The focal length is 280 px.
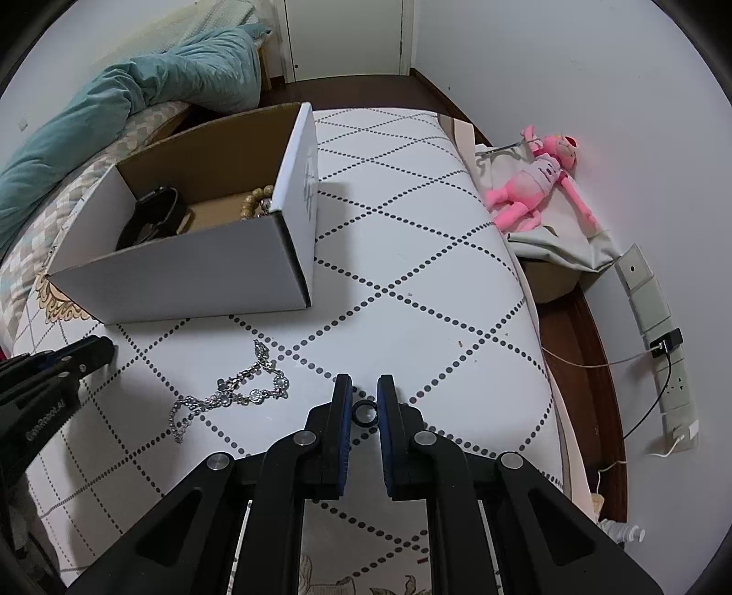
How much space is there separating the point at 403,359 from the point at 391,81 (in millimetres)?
2059

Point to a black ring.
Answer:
(365, 414)

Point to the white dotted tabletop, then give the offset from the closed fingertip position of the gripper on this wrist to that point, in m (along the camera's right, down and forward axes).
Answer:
[412, 256], offset (0.029, -0.070, 0.040)

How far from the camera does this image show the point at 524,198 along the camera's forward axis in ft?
1.770

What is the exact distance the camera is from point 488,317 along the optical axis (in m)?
0.148

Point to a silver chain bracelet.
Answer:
(229,394)

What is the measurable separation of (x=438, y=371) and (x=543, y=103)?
33.51 inches

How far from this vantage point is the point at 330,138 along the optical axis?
24.3cm

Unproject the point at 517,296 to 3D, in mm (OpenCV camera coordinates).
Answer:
(94, -9, 155)

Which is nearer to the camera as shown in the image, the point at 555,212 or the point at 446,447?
the point at 446,447

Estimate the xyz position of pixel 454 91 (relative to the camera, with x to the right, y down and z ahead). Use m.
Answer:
(0.454, -1.104, 1.050)

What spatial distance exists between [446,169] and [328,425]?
21.8cm

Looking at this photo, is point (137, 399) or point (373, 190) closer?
point (137, 399)

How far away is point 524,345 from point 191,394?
0.610ft

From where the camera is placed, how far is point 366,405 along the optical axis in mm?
127

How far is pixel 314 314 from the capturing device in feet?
0.498

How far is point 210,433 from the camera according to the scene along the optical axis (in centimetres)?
12.1

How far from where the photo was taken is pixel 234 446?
0.119 metres

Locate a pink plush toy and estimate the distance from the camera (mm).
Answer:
(535, 183), 510 mm

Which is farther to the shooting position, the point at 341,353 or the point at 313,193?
the point at 313,193

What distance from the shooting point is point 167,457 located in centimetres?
11.2
